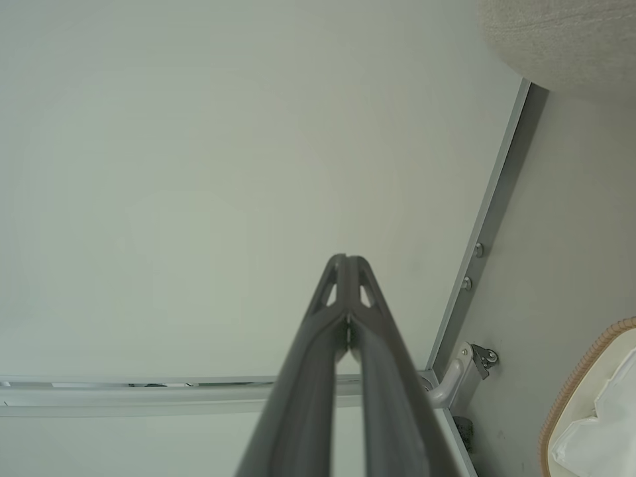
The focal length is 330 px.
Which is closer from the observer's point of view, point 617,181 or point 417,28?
point 617,181

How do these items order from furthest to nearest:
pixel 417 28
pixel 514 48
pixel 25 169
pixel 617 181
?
pixel 25 169 > pixel 417 28 > pixel 617 181 > pixel 514 48

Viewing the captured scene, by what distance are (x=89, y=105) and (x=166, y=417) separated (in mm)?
675

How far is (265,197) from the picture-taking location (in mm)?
672

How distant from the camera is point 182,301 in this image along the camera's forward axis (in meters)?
0.78

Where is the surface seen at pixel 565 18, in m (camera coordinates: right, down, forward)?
(0.163, -0.145, 0.196)

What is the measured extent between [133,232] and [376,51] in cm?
59.0

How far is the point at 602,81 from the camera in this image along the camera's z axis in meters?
0.21

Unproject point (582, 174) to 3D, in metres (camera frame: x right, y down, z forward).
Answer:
(0.460, -0.111, 0.528)

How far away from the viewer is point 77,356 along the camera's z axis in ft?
2.76

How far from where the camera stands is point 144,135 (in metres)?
0.60

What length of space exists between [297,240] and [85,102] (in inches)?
18.06

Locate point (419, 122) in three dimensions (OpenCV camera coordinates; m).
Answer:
(0.196, -0.224, 0.611)

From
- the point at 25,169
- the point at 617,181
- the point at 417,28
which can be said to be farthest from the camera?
the point at 25,169

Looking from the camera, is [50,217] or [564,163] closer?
[564,163]

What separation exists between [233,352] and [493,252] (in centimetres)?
71.5

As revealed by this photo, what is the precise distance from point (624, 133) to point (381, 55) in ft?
1.32

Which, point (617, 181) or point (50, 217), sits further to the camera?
point (50, 217)

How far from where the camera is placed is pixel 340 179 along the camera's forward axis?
0.66 metres

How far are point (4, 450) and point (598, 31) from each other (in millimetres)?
1114

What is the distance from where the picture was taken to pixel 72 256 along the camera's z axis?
70.2 centimetres

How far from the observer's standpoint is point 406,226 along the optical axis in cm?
71.8

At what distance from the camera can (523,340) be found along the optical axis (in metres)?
0.66
